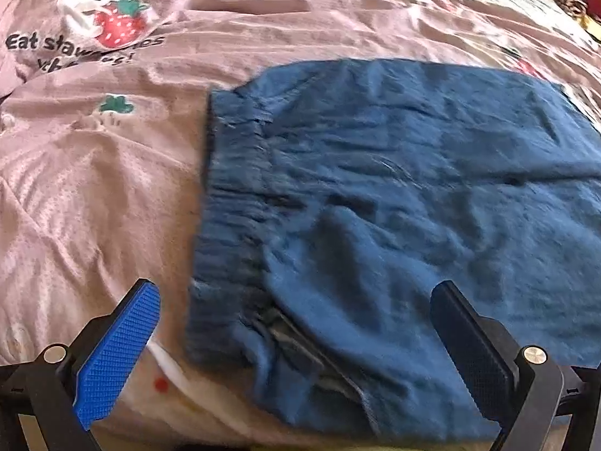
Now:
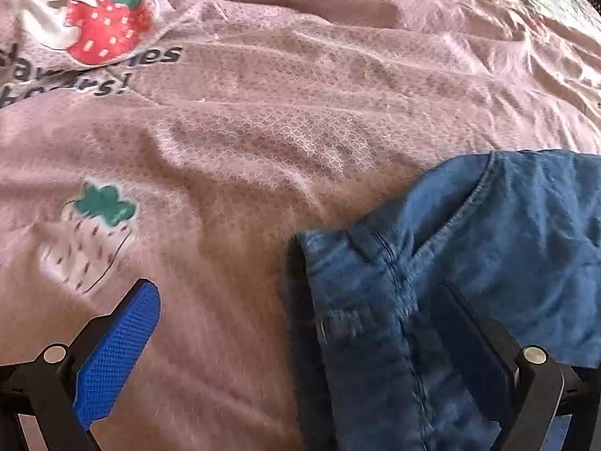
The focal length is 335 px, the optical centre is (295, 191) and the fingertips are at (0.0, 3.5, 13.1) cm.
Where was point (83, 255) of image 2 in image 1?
[103, 126]
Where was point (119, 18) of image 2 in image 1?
[126, 22]
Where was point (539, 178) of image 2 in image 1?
[376, 68]
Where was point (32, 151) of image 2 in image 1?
[74, 88]
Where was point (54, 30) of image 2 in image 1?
[87, 27]
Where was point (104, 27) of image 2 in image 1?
[117, 27]
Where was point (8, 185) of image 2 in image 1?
[58, 103]
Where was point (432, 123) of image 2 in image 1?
[307, 54]
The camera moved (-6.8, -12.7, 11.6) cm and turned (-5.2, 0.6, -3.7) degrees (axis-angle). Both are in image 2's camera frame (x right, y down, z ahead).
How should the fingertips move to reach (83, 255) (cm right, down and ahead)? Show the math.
Same point in image 1: (103, 126)
Lens distortion: too large to triangulate
Depth by eye ≈ 13.8 cm
Right of the camera ≈ -10.4 cm
Down from the camera ≈ 3.1 cm
Offset = (right, down, depth) - fingertips = (-10.4, 3.1, 13.8) - (0.0, 3.5, 13.1) = (-10.4, -0.4, 0.7) cm
Would closing now pinch that exact spot? no
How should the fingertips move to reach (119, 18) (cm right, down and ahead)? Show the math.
Same point in image 1: (126, 22)
Lens distortion: too large to triangulate
Depth by eye ≈ 22.1 cm
Right of the camera ≈ -14.5 cm
Down from the camera ≈ -14.3 cm
Offset = (right, down, depth) - fingertips = (-14.5, -14.3, 22.1) - (0.0, 3.5, 13.1) = (-14.5, -17.8, 9.0) cm
Would closing now pinch that exact spot? no
